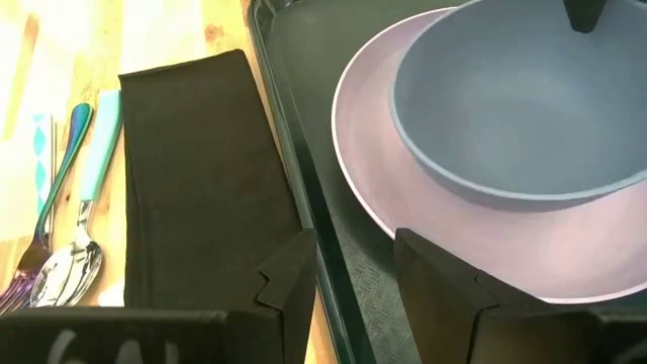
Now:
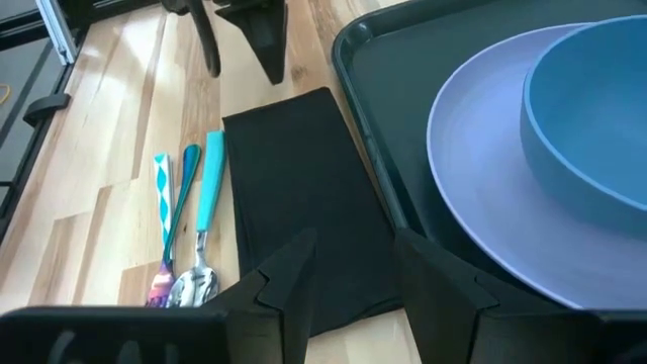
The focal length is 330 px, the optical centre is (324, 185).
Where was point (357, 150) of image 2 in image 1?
[266, 121]
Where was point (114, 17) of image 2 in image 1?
out of view
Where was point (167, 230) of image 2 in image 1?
[43, 199]
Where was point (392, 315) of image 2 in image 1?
hidden
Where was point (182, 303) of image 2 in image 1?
[55, 282]
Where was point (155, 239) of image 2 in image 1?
[26, 209]
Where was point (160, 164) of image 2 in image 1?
[39, 124]
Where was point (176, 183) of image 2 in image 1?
[60, 147]
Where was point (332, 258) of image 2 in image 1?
[228, 233]
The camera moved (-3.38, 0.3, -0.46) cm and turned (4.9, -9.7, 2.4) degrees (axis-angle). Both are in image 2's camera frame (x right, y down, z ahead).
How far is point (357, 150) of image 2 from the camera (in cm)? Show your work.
Same point in image 1: (266, 121)
Lens distortion: small
Corrected for the turn = (266, 121) rotated by (-4.9, 9.7, -2.4) degrees = (321, 152)
Parallax in x = 321 - 357 = -36 px
Pixels from centre = 321 - 324 = -3 px
Depth = (focal length * move right - pixels from centre * move ahead) / parallax = (330 * (-3.38) - (-3) * (-0.46)) / (-36) = (-1115.4 - 1.38) / (-36) = -1116.78 / (-36) = 31.0 cm
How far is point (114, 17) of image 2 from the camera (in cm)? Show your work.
Same point in image 1: out of view, so can't triangulate
Depth: about 56.1 cm
